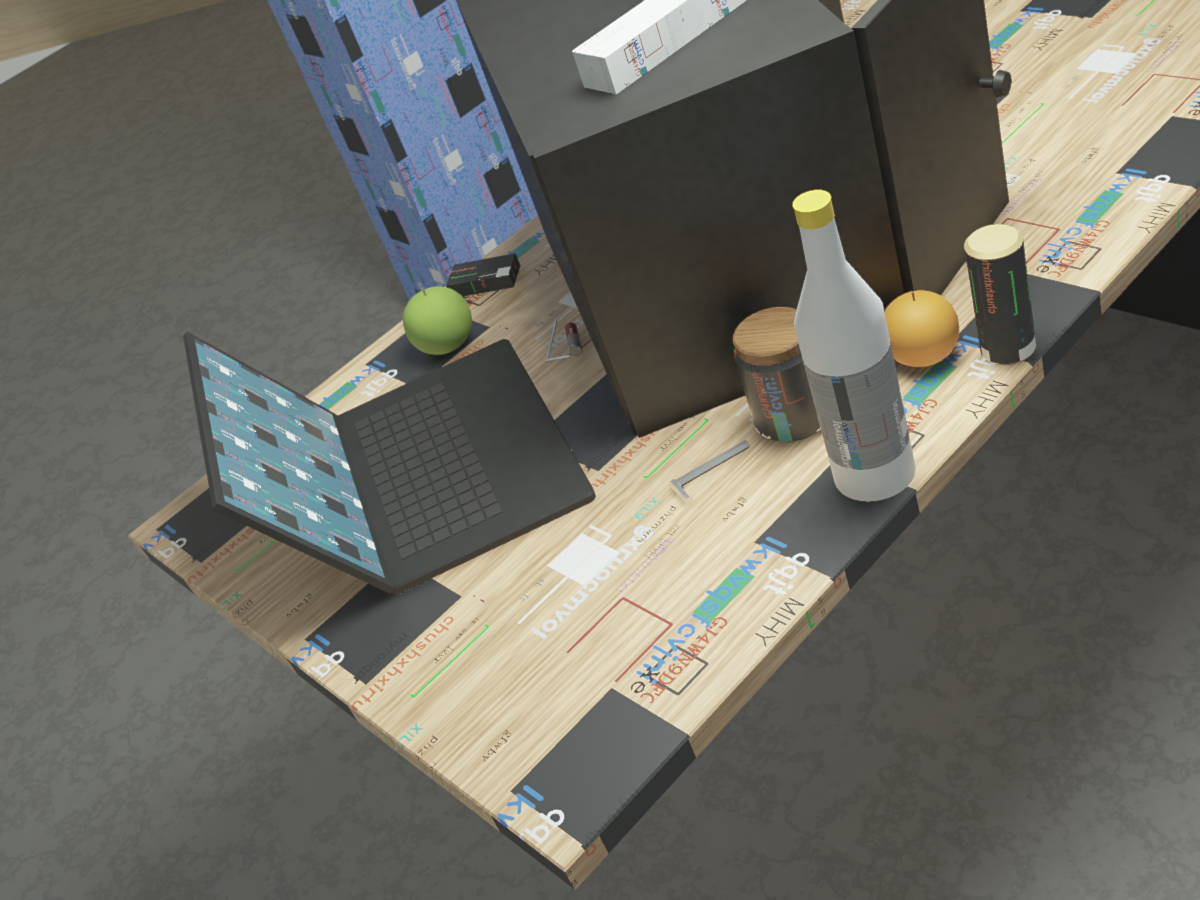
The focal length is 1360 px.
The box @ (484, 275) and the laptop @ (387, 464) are thirty-four centimetres apart.
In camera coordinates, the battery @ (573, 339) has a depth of one hundred fifty-six centimetres.
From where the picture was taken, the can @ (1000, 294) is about one hundred twenty-seven centimetres away.
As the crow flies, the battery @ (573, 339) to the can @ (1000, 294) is fifty centimetres.
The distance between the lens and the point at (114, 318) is three hundred forty-five centimetres.
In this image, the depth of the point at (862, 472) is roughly one hundred twenty-two centimetres.
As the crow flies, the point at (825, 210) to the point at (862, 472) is twenty-six centimetres.
